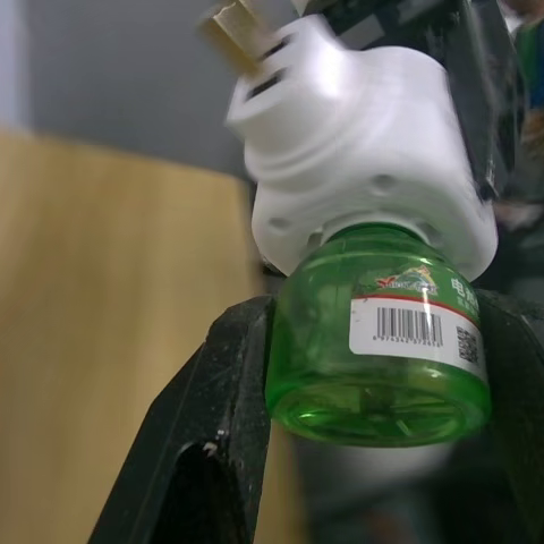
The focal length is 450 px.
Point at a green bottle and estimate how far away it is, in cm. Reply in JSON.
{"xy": [376, 351], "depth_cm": 6.8}
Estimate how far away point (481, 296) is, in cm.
8.4
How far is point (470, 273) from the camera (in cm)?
10.7
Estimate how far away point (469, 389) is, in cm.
7.3
